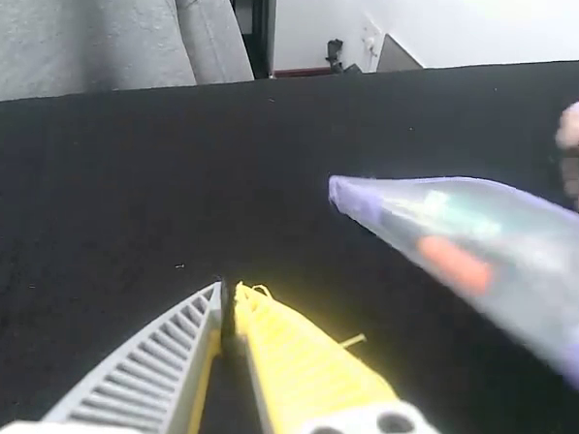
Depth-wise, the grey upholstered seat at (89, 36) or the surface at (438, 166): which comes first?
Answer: surface at (438, 166)
